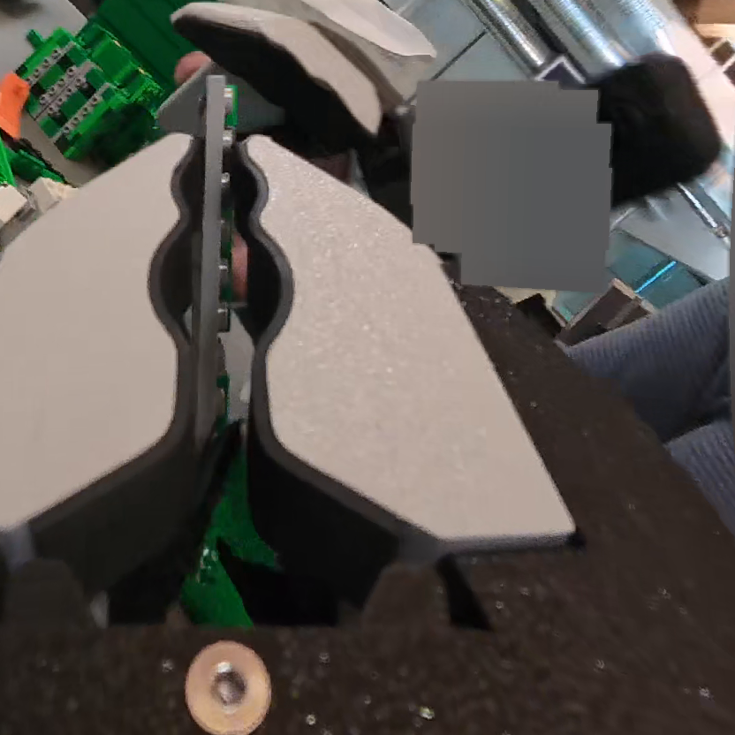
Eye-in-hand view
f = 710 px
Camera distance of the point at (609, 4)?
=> About 192.7 inches.
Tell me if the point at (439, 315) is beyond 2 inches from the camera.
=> Yes.
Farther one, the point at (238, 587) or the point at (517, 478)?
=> The point at (238, 587).
